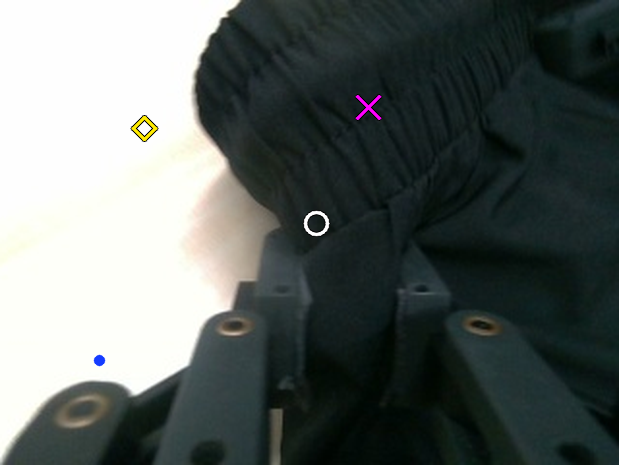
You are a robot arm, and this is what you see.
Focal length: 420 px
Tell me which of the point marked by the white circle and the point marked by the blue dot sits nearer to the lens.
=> the point marked by the white circle
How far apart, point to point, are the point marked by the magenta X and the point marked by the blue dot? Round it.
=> about 9 cm
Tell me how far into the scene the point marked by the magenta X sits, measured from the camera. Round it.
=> about 9 cm
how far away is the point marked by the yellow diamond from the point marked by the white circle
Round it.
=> about 9 cm
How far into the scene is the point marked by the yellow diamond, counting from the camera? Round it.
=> about 14 cm
